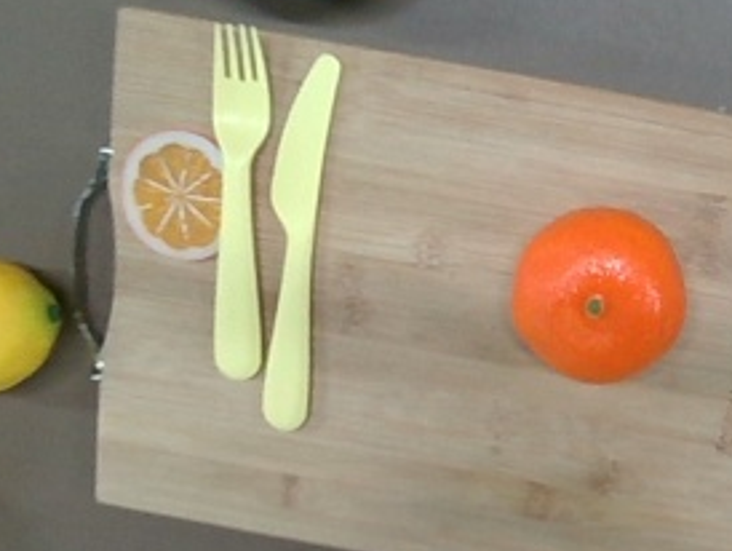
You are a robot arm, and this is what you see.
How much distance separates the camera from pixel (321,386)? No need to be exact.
51 cm
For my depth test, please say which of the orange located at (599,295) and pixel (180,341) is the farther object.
Pixel (180,341)
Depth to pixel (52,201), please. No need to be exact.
53 cm
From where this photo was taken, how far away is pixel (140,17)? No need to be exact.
50 cm
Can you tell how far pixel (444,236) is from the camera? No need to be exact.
48 cm
